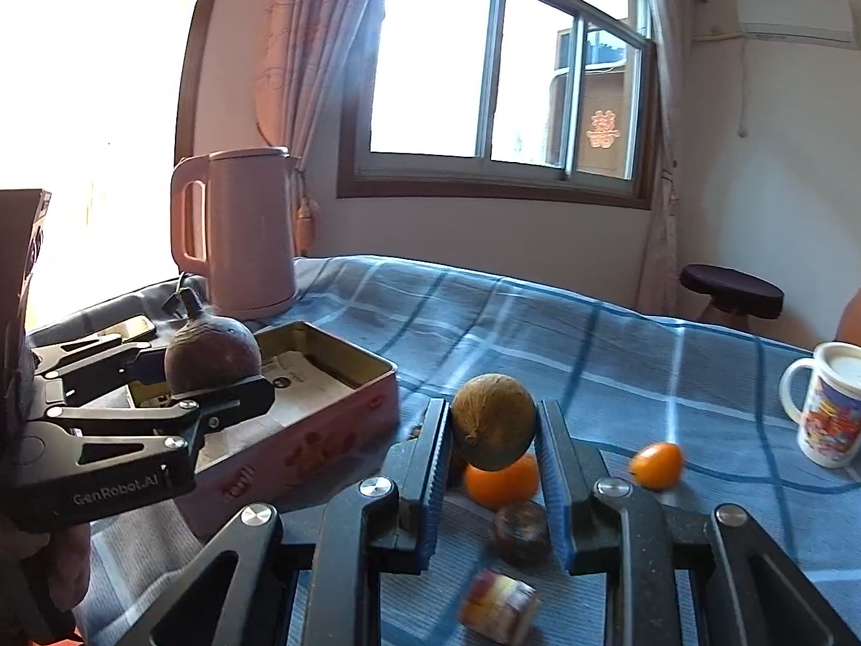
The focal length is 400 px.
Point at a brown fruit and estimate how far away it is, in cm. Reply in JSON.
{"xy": [493, 409], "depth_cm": 10.4}
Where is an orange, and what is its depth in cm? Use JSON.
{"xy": [655, 468], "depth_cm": 24.8}
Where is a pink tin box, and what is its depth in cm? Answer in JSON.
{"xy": [309, 424], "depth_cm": 23.3}
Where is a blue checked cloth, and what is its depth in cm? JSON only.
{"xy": [712, 389], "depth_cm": 36.8}
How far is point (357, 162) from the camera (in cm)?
124.1
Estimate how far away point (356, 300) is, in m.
0.517
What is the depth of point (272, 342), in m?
0.351
